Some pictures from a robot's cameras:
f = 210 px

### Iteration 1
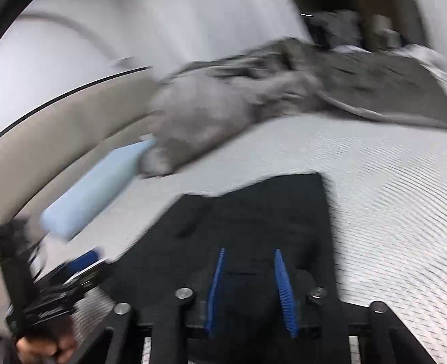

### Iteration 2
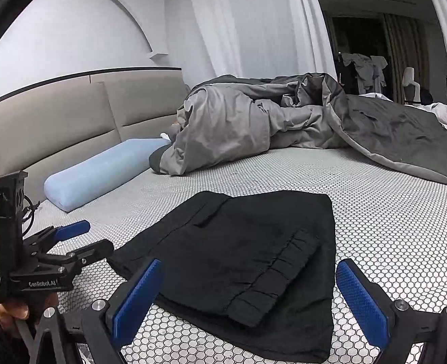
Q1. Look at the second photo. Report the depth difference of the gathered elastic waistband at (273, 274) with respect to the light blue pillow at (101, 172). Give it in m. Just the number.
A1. -0.587

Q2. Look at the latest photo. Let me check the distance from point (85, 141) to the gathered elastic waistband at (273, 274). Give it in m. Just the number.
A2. 1.320

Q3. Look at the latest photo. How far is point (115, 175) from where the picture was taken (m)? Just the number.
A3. 0.809

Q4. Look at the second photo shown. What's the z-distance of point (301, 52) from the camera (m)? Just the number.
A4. 1.392

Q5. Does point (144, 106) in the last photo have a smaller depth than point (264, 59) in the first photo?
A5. no

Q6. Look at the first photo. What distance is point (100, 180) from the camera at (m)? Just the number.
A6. 0.799

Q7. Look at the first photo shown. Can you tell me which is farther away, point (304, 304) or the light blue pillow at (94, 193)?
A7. light blue pillow at (94, 193)

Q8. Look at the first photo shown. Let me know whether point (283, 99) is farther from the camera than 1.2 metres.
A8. no

